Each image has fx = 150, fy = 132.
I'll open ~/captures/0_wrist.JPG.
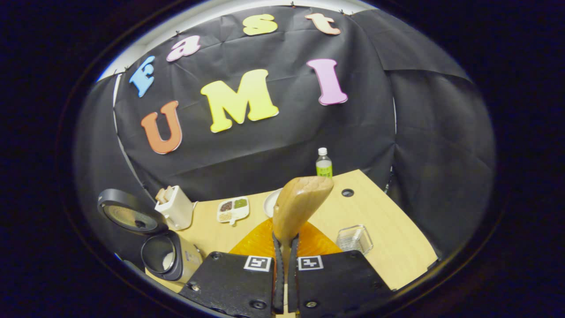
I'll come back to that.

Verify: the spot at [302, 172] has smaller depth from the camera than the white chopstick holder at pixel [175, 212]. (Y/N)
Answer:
N
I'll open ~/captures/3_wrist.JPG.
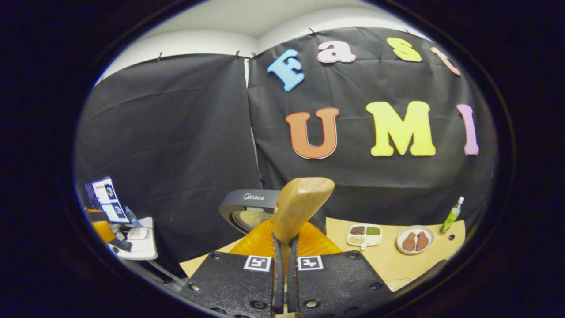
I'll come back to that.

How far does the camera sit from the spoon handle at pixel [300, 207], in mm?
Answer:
Around 82 millimetres
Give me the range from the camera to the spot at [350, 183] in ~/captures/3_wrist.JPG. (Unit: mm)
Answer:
Around 671 millimetres
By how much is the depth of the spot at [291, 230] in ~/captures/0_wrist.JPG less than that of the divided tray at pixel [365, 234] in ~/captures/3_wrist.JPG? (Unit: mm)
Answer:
373 millimetres
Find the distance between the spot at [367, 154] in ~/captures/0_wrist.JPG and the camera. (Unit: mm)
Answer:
Around 792 millimetres
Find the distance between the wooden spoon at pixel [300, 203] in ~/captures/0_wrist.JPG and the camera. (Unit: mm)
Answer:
Around 80 millimetres
